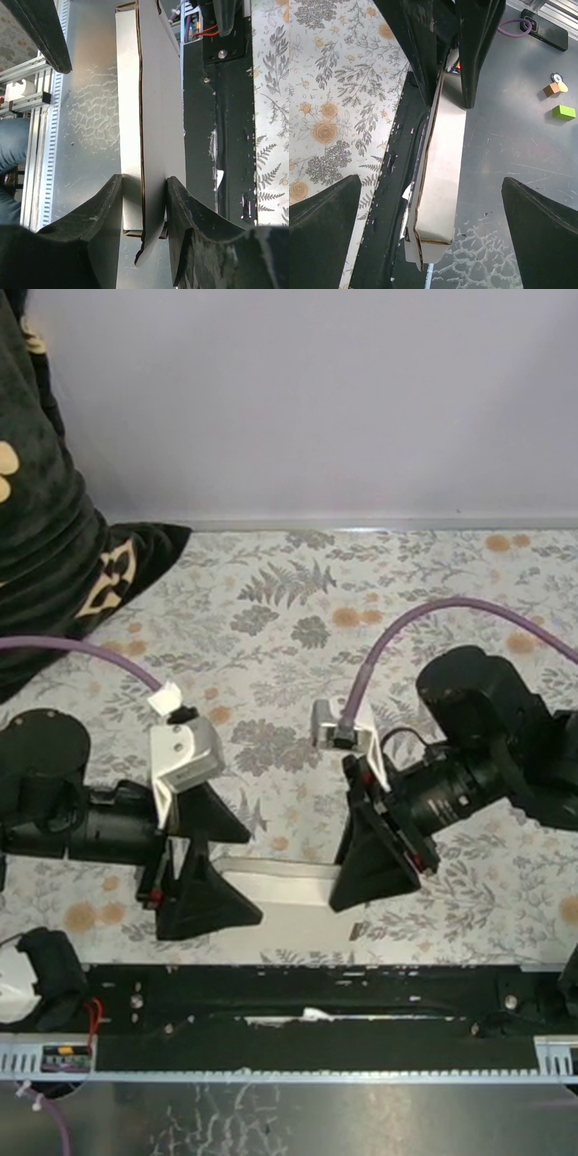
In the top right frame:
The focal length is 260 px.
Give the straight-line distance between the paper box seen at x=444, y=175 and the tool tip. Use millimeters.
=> 8
